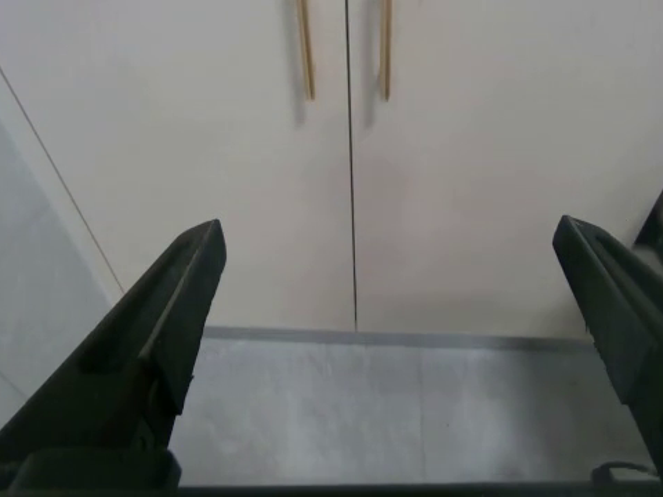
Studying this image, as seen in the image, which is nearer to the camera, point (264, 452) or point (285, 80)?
point (285, 80)

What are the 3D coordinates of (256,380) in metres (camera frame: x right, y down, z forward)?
(-0.153, 0.270, 0.927)

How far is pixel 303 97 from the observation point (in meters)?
0.539

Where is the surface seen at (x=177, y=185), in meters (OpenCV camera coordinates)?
(-0.217, -0.089, 0.650)

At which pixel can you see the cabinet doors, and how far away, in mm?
(361, 152), 583 mm

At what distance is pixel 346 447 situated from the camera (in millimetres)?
807

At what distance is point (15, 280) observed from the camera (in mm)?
643

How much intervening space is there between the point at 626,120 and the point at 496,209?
189 millimetres

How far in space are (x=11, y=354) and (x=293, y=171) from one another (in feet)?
1.533

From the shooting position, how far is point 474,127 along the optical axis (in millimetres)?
541

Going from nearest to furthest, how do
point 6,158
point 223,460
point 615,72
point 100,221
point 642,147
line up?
point 615,72, point 642,147, point 6,158, point 100,221, point 223,460

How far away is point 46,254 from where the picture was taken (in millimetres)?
696

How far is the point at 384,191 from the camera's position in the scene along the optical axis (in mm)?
624

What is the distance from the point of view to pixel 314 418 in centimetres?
85.5

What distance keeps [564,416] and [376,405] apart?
1.159 ft

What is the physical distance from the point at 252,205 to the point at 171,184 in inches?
4.49

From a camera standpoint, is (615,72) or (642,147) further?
(642,147)

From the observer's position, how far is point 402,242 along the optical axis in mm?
687
